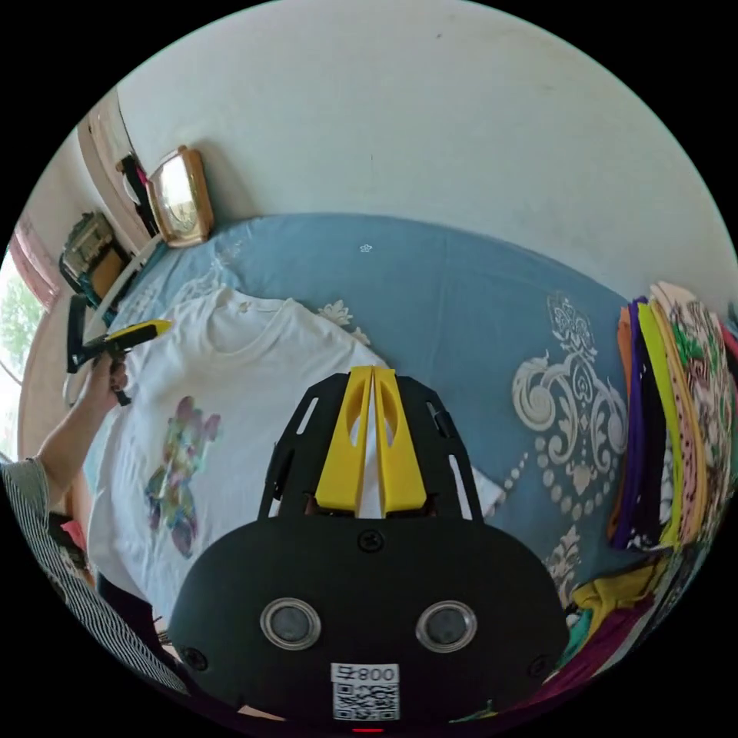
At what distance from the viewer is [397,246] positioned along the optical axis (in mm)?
436

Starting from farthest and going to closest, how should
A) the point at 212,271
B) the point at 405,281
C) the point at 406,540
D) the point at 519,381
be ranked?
the point at 212,271, the point at 405,281, the point at 519,381, the point at 406,540

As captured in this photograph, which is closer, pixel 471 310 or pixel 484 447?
pixel 484 447

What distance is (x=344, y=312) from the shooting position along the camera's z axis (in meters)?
0.378

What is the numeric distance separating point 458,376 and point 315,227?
0.548 m

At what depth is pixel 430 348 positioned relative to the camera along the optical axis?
0.332 metres

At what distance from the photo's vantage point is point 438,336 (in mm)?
339

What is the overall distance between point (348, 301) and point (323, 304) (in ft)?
0.162

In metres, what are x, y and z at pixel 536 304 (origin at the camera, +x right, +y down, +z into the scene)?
(0.333, -0.143, 0.347)

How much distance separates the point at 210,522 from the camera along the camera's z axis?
24.8cm

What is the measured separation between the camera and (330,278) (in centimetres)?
41.8

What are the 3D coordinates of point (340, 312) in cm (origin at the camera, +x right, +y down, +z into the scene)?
(-5.6, -11.5, 37.9)

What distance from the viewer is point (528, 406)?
0.278 metres

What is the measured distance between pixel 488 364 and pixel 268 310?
417 millimetres

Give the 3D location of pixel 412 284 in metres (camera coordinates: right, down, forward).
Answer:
(0.079, -0.176, 0.388)

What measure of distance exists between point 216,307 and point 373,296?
379 mm

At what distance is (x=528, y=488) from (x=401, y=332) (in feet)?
1.017

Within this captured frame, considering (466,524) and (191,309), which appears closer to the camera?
(466,524)

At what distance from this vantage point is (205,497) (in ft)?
0.873

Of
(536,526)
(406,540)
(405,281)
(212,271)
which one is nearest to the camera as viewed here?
(406,540)

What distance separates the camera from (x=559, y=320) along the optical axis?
0.328m

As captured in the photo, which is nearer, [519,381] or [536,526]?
[536,526]

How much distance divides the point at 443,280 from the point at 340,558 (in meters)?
0.439
